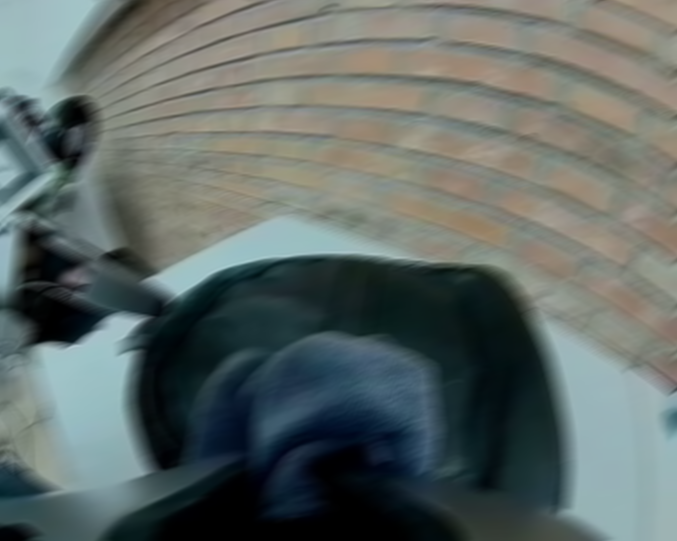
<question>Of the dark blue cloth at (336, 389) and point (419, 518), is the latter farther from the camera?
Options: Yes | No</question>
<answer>No</answer>
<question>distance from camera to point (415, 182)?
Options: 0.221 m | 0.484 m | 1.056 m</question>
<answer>0.484 m</answer>
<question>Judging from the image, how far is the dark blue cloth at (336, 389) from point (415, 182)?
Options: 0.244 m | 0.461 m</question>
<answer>0.461 m</answer>
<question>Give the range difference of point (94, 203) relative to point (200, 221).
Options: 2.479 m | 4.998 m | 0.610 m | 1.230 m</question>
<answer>0.610 m</answer>
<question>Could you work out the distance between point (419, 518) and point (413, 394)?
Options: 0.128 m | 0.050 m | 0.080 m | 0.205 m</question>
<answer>0.050 m</answer>
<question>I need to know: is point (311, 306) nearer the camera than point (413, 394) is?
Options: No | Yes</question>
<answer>No</answer>
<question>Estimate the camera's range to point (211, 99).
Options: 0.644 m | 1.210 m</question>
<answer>0.644 m</answer>
